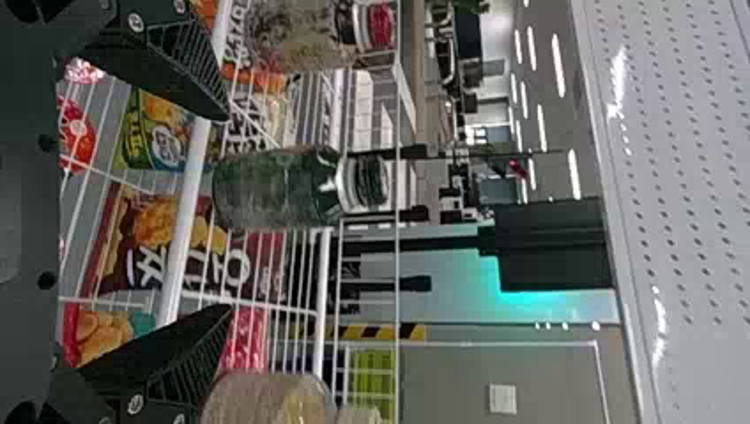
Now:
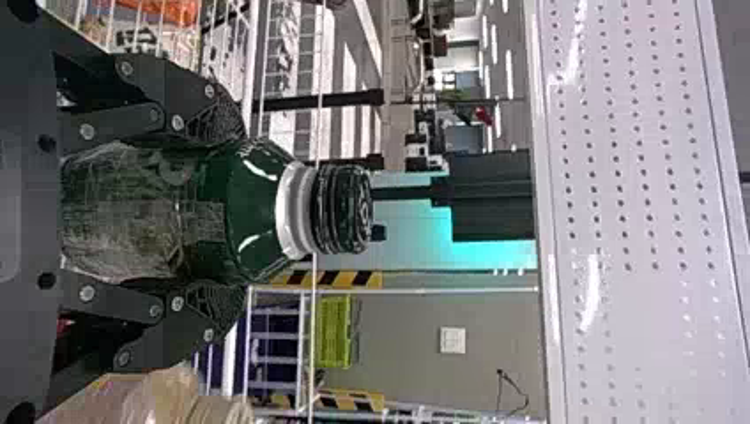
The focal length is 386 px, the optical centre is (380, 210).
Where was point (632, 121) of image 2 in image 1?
[698, 162]
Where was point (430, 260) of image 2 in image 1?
[477, 312]
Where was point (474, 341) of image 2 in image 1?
[525, 400]
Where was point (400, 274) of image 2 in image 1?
[444, 327]
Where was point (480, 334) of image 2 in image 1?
[531, 393]
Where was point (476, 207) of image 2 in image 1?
[525, 256]
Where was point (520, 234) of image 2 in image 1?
[576, 283]
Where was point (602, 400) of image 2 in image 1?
out of view
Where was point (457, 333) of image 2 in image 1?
[506, 390]
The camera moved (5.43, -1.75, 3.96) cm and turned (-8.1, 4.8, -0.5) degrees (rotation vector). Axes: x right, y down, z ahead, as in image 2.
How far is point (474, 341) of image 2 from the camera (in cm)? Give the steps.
Same point in image 1: (525, 400)
Lens distortion: small
Corrected for the turn = (525, 400) rotated by (8.1, -4.8, 0.5) degrees = (481, 333)
Shift in y = 333 - 341 = -8 px, too small to triangulate
Depth by eye ≈ 195.0 cm
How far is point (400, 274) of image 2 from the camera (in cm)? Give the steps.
Same point in image 1: (444, 327)
Lens distortion: small
Corrected for the turn = (444, 327) rotated by (8.1, -4.8, 0.5) degrees = (409, 269)
Shift in x = 409 - 400 = 9 px, too small to triangulate
Depth by eye ≈ 210.7 cm
